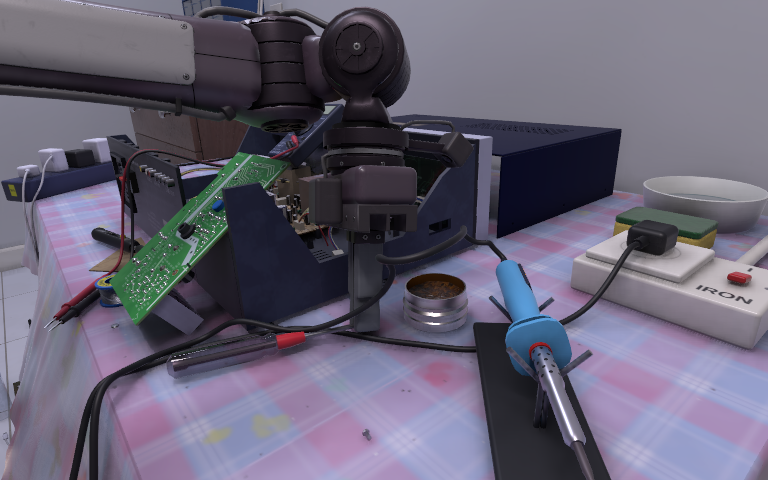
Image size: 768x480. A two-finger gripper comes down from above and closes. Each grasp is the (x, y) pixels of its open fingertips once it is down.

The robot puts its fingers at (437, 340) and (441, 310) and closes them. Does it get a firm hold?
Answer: Yes

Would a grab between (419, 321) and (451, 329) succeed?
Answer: No

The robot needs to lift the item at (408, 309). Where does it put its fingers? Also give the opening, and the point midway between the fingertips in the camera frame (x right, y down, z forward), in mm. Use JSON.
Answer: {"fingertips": [[389, 313], [480, 319]], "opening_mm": 80, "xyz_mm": [44, 67, 402]}

